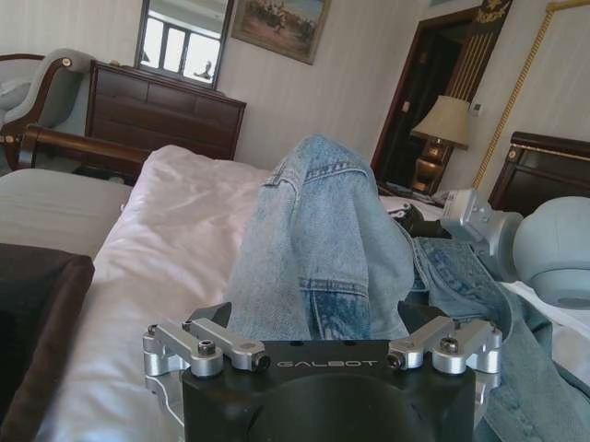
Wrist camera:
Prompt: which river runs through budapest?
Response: the danube runs through budapest.

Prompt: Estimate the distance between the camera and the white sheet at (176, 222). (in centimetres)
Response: 81 cm

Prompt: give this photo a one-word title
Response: denim

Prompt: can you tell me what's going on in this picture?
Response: a robot gripper is in front of some light blue denim clothing on a bed, in a room with dark wooden furniture.

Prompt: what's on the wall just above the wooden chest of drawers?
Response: a mirror is on the wall just above the chest of drawers.

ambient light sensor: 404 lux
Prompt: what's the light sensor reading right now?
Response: 404 lux

